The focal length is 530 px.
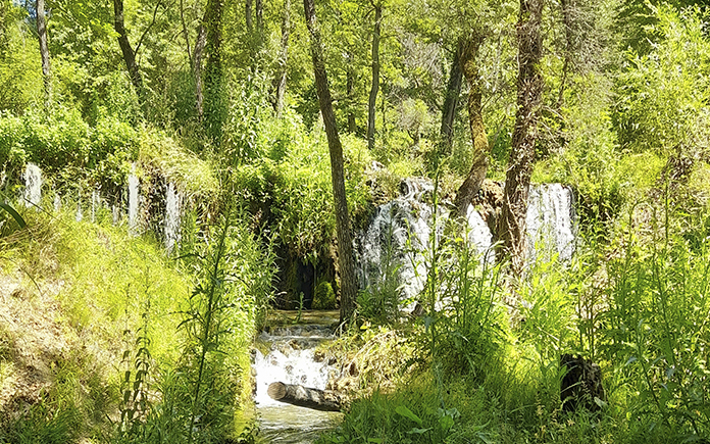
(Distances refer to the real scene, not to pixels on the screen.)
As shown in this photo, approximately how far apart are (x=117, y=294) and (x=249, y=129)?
4.83m

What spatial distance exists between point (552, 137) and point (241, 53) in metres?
10.5

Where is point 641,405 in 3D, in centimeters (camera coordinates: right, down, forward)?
(166, 107, 310)

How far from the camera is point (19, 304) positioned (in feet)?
14.5

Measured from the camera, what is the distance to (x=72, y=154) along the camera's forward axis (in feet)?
26.0

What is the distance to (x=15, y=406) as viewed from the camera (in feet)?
11.7

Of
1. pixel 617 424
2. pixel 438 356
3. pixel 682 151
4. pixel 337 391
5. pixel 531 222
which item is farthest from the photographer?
pixel 531 222

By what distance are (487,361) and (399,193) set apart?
6.09m

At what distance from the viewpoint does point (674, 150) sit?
380 inches

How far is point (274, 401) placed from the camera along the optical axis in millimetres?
5806

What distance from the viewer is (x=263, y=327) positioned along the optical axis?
24.6 feet

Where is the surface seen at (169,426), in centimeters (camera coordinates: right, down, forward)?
(-106, 117, 301)

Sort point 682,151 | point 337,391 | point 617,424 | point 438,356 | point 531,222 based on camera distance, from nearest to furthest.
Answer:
point 617,424
point 438,356
point 337,391
point 682,151
point 531,222

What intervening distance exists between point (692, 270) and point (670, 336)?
125 centimetres

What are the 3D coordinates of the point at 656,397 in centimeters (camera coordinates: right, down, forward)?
(178, 104, 315)

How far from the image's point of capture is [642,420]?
322 centimetres

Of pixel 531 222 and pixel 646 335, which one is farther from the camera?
pixel 531 222

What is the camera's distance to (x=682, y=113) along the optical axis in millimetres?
9198

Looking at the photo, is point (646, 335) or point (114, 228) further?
point (114, 228)

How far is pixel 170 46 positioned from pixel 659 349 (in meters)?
21.5

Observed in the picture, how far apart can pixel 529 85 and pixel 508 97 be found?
1957mm

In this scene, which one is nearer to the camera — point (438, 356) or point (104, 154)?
point (438, 356)

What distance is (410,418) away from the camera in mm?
3554
